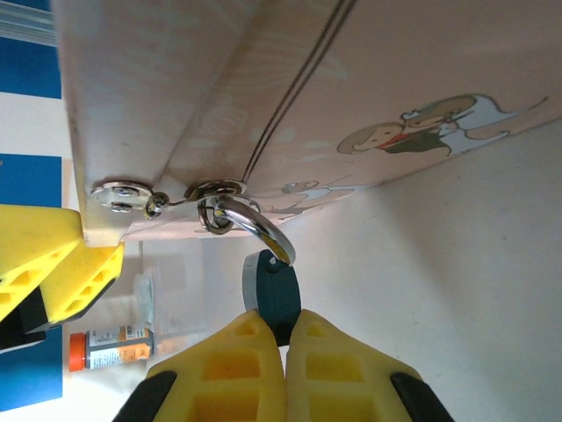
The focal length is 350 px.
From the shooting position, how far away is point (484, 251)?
82 mm

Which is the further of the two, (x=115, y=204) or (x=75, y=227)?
(x=75, y=227)

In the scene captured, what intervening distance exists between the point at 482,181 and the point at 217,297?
0.686 feet

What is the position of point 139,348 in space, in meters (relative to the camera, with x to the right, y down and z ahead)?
(-0.209, 0.205, 0.512)

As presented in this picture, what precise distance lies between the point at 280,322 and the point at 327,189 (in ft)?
0.138

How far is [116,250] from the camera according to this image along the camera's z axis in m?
0.184

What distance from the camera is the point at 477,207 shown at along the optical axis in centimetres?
8.4

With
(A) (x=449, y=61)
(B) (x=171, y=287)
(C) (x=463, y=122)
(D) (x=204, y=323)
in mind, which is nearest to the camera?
(A) (x=449, y=61)

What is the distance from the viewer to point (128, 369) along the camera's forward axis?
636 mm

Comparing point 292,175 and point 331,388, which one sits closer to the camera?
point 331,388

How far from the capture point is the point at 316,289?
14.4 cm

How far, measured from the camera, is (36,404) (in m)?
0.562

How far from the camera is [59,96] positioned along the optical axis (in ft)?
2.081

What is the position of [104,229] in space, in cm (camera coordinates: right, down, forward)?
(-6.5, 0.7, 12.7)

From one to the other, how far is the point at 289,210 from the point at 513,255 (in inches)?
3.01

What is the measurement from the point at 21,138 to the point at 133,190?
2.229 ft

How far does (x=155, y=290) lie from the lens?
50.1 centimetres

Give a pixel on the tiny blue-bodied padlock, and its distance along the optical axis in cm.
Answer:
(270, 285), 9.4 cm
